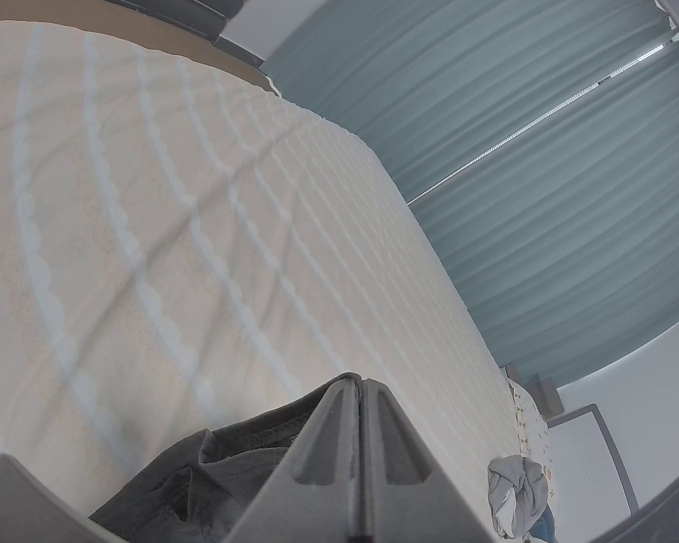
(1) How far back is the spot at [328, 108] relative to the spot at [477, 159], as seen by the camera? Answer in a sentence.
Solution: It's 0.34 metres deeper.
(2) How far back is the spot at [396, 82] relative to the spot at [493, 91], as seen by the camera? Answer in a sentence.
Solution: It's 0.23 metres deeper.
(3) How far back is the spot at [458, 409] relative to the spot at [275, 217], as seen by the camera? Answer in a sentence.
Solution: It's 0.18 metres deeper.
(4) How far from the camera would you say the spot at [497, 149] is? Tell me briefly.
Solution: About 1.21 metres.
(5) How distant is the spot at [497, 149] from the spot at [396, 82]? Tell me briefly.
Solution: About 0.76 metres apart.
